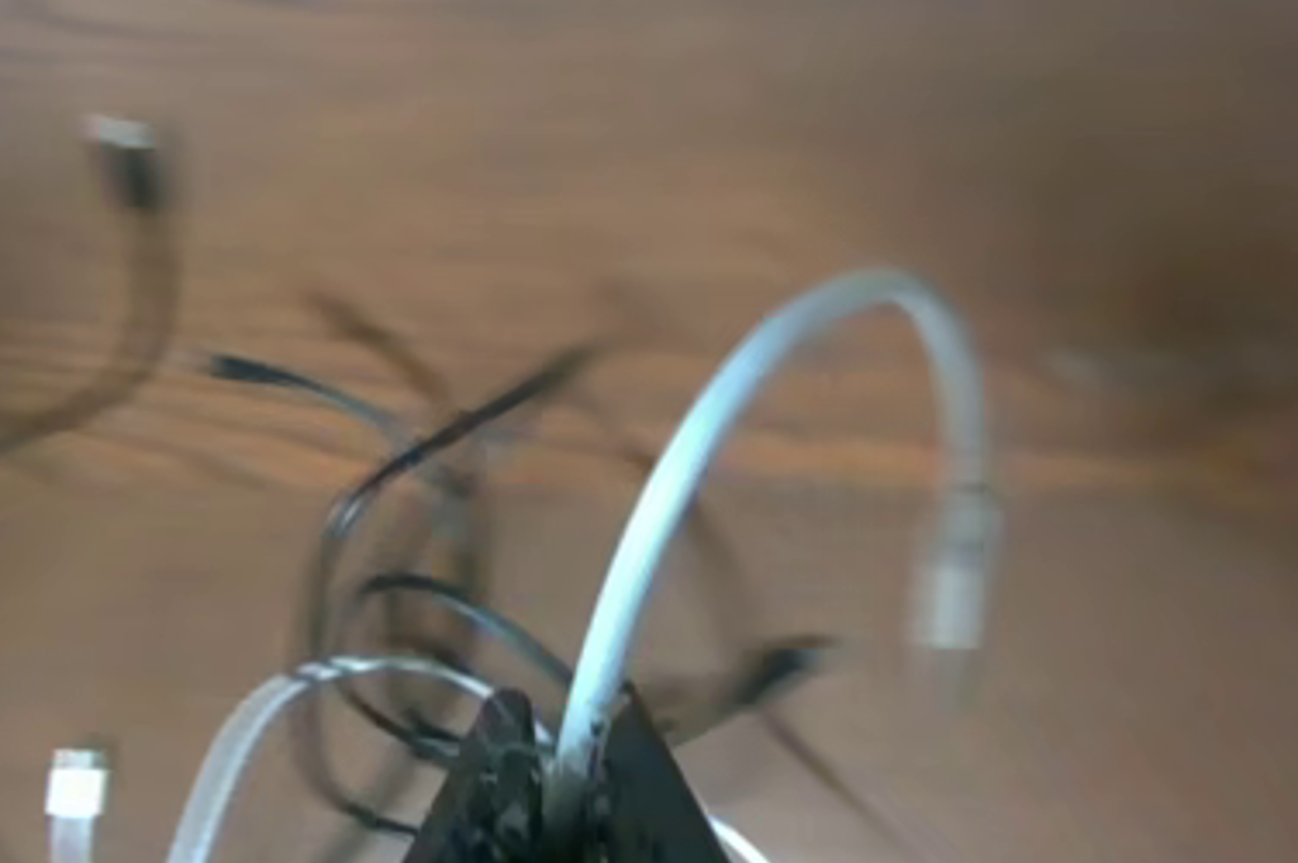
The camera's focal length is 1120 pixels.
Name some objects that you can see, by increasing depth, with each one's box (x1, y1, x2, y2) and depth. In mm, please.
- black cable: [328, 573, 839, 763]; 358 mm
- black cable: [290, 345, 594, 835]; 418 mm

